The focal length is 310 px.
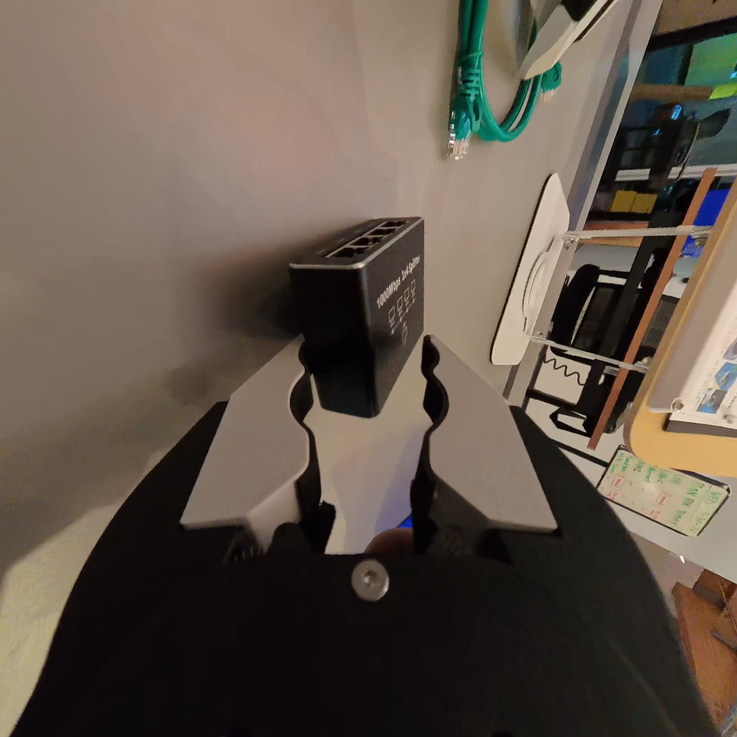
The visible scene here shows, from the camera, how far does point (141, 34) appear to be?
0.262 ft

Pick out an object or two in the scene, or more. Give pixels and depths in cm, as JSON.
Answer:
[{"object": "black switch", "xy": [359, 319], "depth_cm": 10.5}, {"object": "grey table", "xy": [199, 139], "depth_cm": 9.6}, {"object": "board", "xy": [686, 359], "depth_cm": 29.4}, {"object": "white base plate", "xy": [530, 279], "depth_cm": 38.6}, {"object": "plug", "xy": [458, 139], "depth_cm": 18.9}]

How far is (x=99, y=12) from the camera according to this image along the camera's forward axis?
0.241ft

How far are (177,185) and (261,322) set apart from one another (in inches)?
2.10

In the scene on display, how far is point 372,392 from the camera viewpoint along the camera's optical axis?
12.1cm

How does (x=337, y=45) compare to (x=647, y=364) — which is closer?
(x=337, y=45)

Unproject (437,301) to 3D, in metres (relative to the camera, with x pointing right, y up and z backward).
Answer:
(0.054, 0.052, -0.242)

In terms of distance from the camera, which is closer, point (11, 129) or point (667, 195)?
point (11, 129)

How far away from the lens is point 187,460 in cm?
7.4

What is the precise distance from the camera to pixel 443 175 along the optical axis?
19.7 cm

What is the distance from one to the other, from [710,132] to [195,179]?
17.962ft

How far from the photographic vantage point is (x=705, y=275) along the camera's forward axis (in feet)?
0.941

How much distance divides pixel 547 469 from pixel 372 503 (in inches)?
8.49

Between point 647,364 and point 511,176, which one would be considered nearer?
point 511,176

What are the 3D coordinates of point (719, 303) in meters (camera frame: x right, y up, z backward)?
(0.315, 0.059, -0.277)

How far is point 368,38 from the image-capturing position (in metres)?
0.128

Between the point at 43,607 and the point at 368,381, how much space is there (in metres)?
0.132

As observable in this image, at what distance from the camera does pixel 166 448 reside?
11.8 cm
